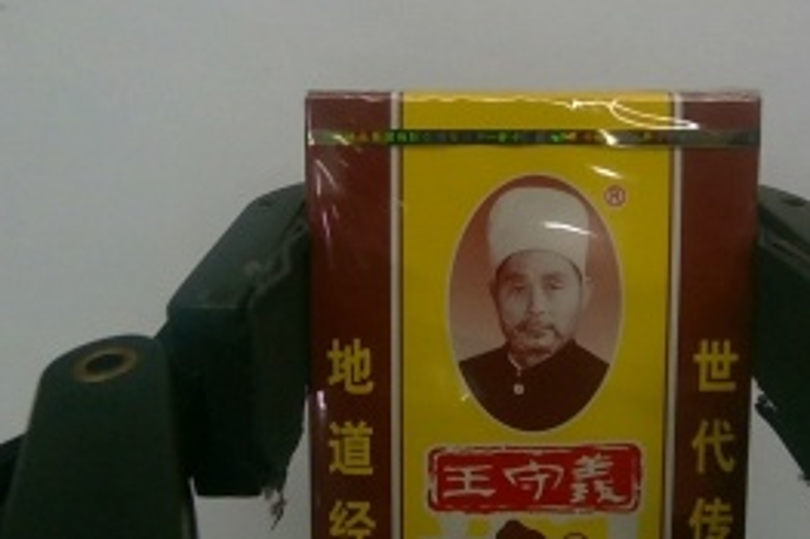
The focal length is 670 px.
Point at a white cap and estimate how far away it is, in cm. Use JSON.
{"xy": [540, 214], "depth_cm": 8.2}
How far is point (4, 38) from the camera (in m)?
0.225
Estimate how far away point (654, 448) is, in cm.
8.4
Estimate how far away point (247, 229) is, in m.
0.086
